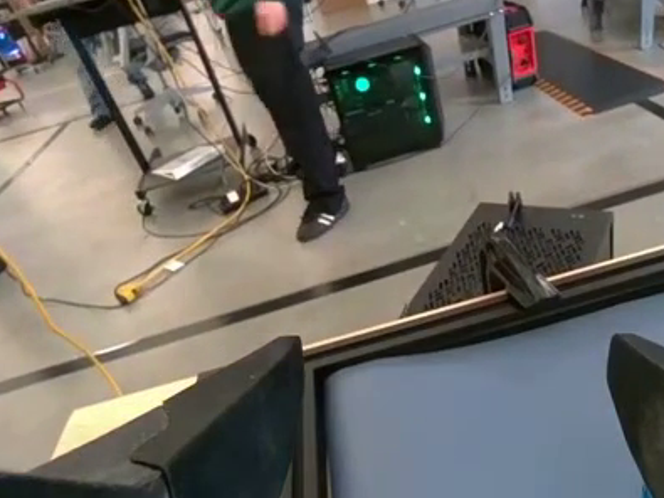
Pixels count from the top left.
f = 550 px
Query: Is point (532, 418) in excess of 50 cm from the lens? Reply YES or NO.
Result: NO
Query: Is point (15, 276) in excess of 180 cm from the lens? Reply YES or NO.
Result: YES
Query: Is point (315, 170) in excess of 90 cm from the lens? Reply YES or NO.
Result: YES
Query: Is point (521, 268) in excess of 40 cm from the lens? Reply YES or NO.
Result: NO
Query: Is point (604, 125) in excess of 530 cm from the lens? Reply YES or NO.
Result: NO
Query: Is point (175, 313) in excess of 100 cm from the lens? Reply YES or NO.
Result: YES
